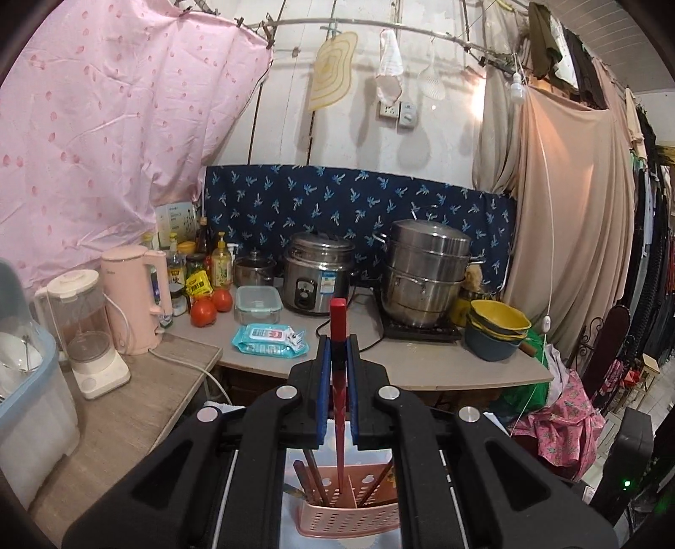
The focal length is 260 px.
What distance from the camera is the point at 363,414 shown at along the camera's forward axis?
7.4 cm

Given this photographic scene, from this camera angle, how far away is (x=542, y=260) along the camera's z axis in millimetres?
914

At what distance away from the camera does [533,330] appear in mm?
1083

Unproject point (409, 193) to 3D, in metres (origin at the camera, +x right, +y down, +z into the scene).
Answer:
(0.293, -0.333, 1.014)

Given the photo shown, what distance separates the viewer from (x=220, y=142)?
38.32 inches

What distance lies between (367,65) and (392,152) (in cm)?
47.7

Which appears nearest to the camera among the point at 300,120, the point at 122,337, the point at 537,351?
the point at 122,337

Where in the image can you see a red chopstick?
[338, 324]

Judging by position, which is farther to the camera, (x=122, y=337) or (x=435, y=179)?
(x=435, y=179)

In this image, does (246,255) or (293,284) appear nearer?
(293,284)

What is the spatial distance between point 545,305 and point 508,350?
2.018 feet

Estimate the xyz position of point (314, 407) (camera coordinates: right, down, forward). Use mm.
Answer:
(-8, 44, 77)

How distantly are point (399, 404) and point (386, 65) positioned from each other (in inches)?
42.77

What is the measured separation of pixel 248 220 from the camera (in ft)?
3.59

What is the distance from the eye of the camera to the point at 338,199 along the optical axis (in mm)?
1032

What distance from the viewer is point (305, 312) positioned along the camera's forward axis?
0.87 m

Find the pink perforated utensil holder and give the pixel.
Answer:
[350, 521]

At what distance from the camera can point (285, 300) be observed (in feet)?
2.93

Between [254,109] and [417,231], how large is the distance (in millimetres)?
957
